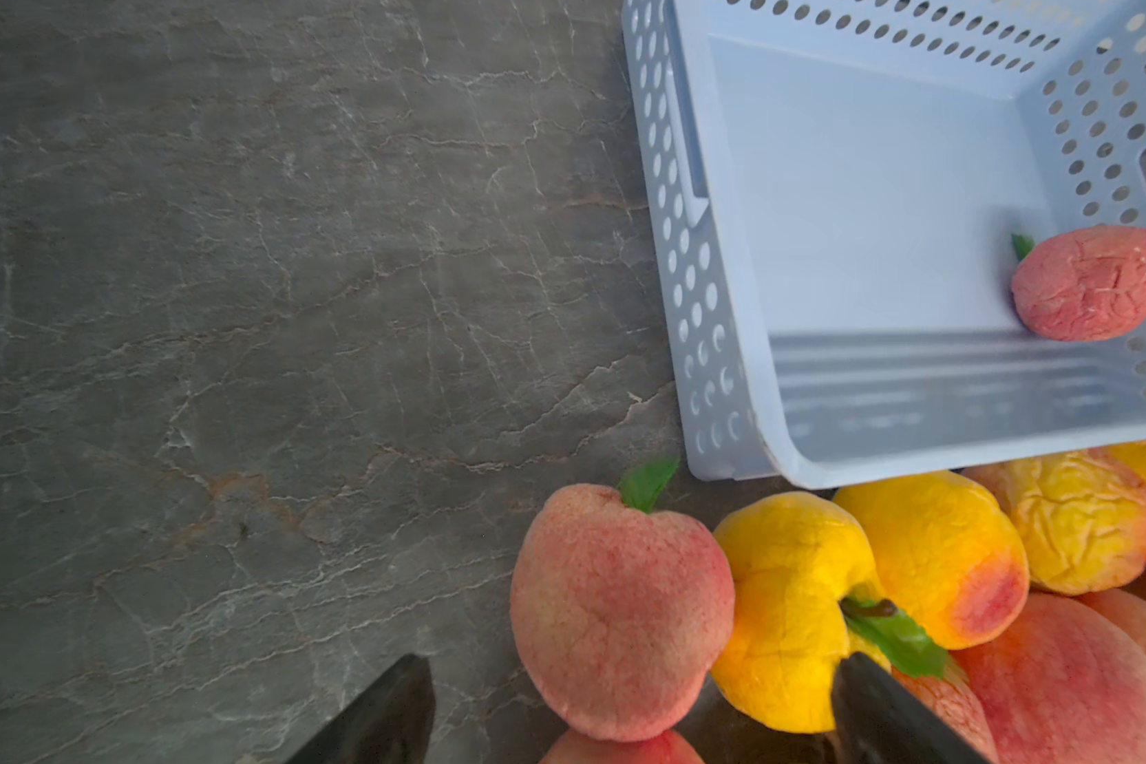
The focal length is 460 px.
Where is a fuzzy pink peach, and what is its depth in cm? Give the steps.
Position in the image: (623, 592)
Endpoints: (513, 580), (717, 655)
Apparent size = √((717 − 513)² + (655 − 580)²) = 217 px
True size ≈ 6.2 cm
Distance from the camera = focal length × true size / apparent size = 460 × 6.2 / 217 = 13.1 cm
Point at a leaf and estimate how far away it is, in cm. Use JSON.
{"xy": [641, 500], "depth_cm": 14.9}
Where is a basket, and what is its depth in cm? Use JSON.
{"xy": [862, 133], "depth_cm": 28.6}
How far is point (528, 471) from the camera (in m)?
0.19
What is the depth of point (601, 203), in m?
0.23
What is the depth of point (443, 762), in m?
0.16
